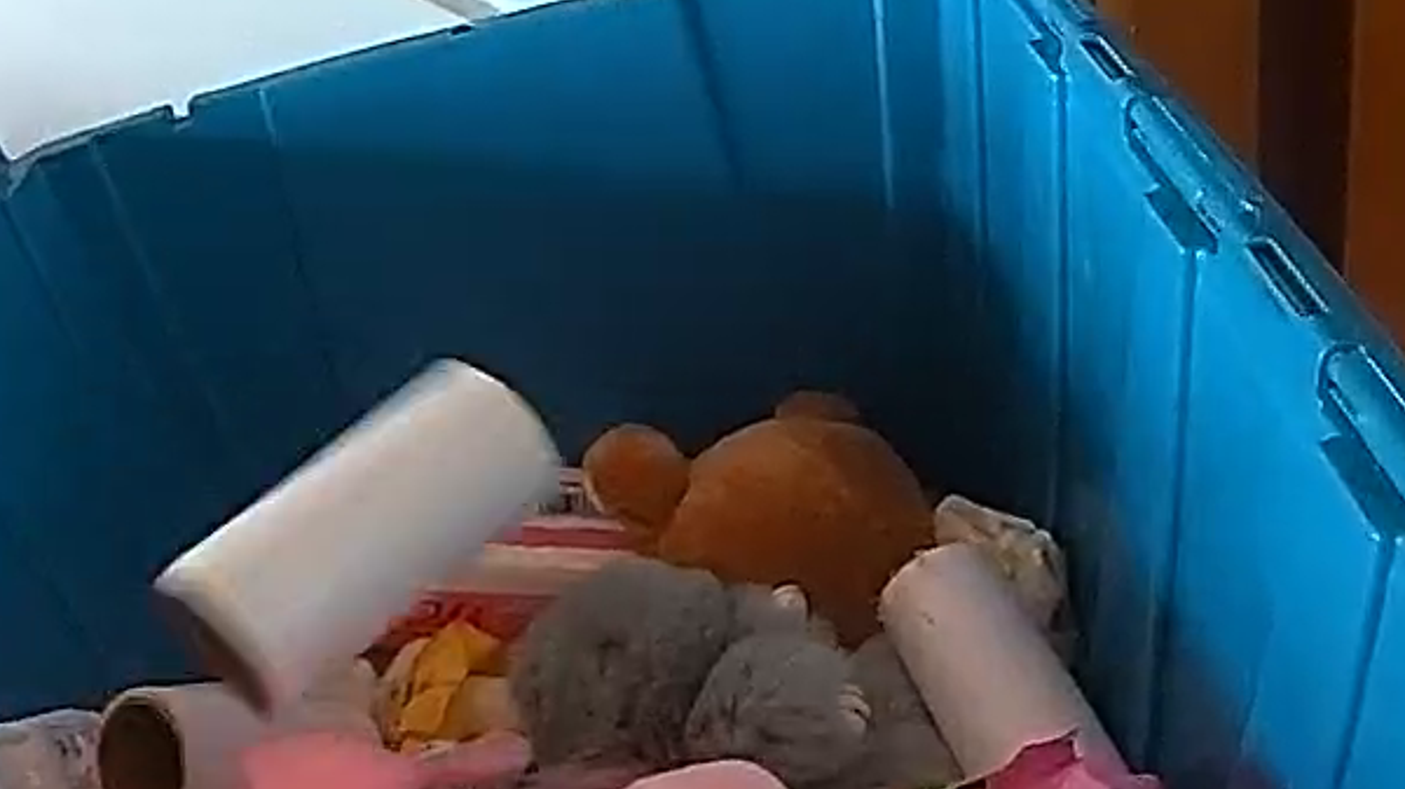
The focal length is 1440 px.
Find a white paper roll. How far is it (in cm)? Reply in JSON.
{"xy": [453, 462], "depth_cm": 36.5}
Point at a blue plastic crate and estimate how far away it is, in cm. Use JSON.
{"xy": [895, 176], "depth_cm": 56.3}
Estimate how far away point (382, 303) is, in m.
0.566
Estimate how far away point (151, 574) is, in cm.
53.0
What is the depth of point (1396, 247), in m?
0.859
